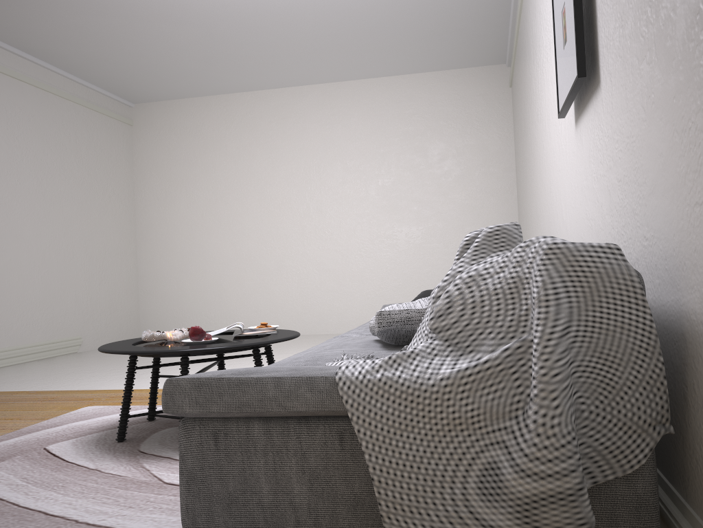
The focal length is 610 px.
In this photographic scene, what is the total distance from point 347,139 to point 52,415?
16.9 ft

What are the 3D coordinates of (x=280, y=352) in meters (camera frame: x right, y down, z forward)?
(-0.95, 0.87, 6.07)

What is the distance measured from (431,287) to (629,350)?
6.31 m

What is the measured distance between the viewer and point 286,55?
678 centimetres

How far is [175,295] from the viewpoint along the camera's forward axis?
26.8ft

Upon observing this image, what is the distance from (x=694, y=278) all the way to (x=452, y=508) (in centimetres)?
67

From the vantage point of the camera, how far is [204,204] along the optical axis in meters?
8.10

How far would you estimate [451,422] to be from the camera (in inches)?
49.8

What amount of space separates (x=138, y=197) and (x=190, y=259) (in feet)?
3.74

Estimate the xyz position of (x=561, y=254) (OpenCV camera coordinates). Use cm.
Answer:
(39, -2, 127)

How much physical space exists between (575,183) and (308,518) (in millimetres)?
1907

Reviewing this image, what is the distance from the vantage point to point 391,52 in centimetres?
685

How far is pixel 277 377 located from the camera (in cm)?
136

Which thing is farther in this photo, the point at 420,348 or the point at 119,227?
the point at 119,227

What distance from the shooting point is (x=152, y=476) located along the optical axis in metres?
2.23

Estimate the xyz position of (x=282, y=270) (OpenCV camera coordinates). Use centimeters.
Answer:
(-121, 8, 790)

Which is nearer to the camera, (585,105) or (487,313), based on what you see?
(487,313)

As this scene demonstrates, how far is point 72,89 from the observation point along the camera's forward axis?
23.4 feet

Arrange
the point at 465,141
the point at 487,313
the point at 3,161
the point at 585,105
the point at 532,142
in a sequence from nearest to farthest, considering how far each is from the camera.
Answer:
1. the point at 487,313
2. the point at 585,105
3. the point at 532,142
4. the point at 3,161
5. the point at 465,141

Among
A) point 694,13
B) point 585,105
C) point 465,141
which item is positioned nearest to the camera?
point 694,13

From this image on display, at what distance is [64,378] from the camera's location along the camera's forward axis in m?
5.00

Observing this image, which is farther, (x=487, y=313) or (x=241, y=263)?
(x=241, y=263)

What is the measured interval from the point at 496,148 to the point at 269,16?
3126mm
